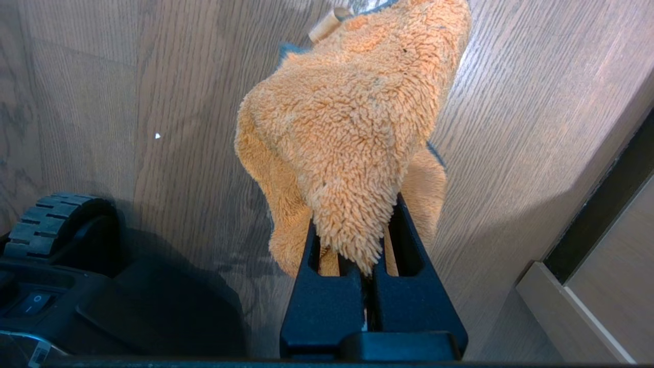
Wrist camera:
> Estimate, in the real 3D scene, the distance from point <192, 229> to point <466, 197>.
401mm
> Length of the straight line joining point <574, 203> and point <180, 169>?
538mm
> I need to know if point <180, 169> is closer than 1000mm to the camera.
yes
